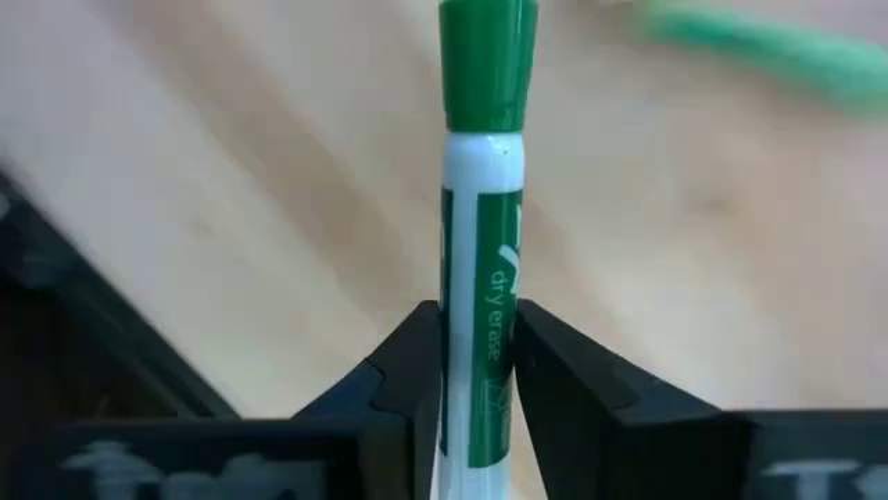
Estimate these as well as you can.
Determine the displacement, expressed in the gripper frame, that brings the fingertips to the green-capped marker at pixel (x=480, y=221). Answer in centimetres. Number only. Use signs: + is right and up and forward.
(-0.3, +3.0, -1.5)
